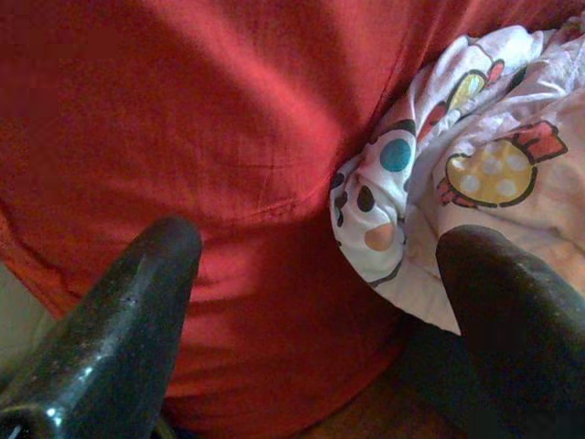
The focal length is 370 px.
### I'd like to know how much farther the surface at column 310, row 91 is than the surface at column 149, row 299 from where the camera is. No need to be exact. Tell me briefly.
Depth difference is 9 cm.

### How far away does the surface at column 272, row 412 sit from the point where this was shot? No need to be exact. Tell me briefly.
Estimated at 35 cm.

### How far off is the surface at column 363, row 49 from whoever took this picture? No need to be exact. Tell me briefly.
16 cm or so.

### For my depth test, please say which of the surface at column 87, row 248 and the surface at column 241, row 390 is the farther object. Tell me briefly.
The farther one is the surface at column 241, row 390.

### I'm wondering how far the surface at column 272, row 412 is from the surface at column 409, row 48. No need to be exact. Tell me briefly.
Approximately 33 cm.

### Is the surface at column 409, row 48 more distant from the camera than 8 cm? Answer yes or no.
Yes.

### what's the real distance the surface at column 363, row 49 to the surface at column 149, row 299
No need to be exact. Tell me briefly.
It comes to 14 cm.

